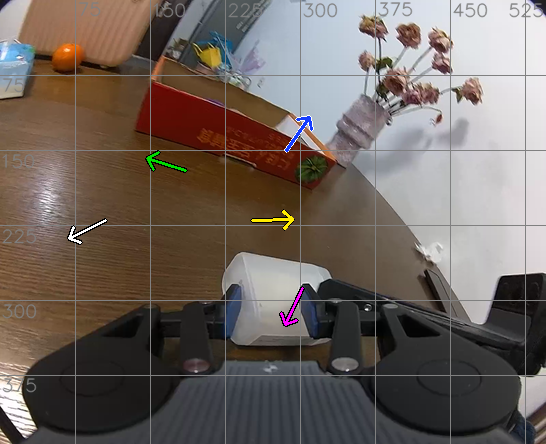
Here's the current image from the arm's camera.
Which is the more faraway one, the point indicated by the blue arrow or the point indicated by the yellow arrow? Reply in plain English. The point indicated by the blue arrow, by depth.
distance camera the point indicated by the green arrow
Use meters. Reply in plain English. The camera is 0.250m from the point indicated by the green arrow.
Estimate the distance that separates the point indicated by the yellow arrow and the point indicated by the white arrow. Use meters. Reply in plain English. approx 0.260m
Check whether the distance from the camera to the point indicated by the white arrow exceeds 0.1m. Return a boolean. True
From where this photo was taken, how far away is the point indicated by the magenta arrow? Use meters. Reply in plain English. It's 0.144m away.
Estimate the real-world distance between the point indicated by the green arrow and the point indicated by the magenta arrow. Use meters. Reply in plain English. Estimated: 0.224m.
